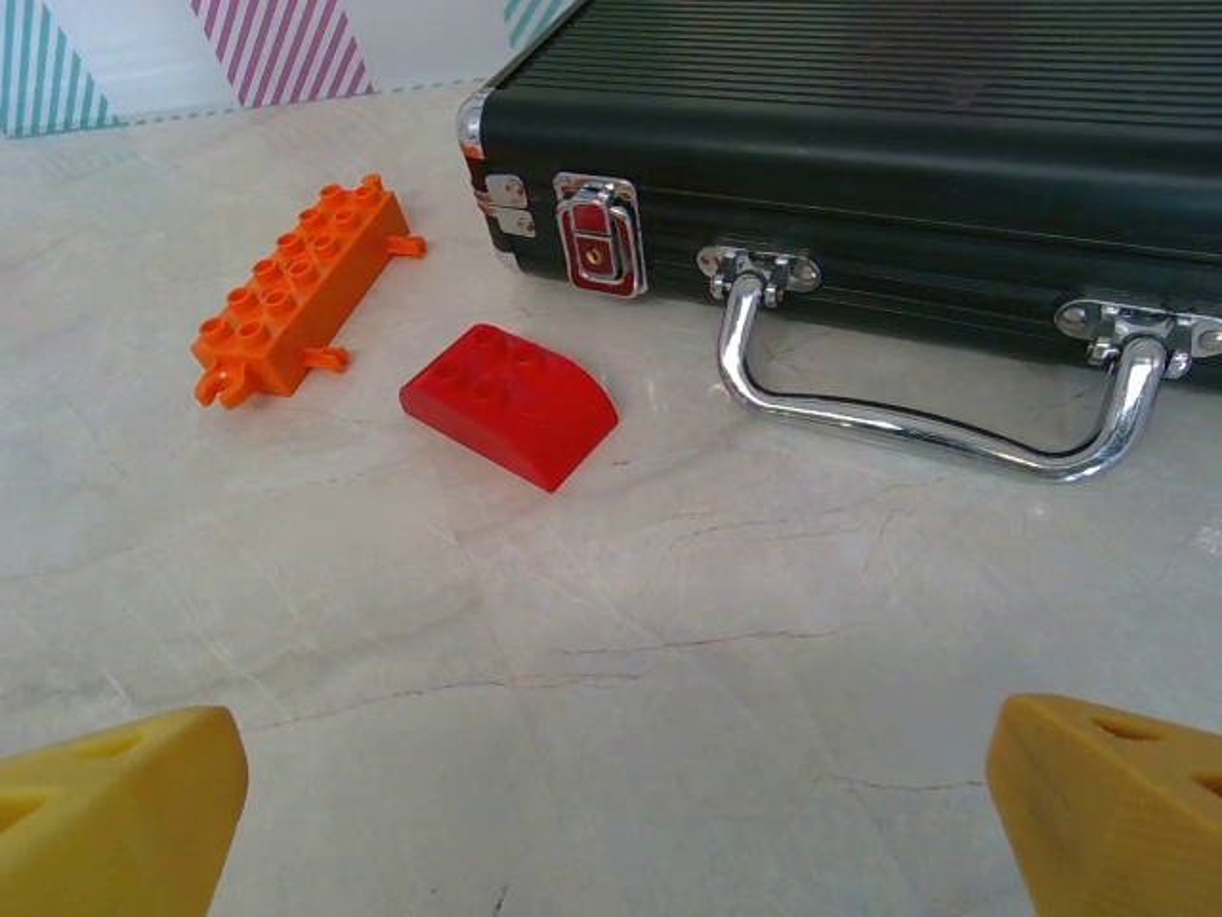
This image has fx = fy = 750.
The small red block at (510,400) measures 3.5 cm across.
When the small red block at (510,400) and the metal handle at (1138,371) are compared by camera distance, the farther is the small red block.
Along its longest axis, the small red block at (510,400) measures 5.4 cm.
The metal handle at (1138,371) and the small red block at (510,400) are 15.6 cm apart.
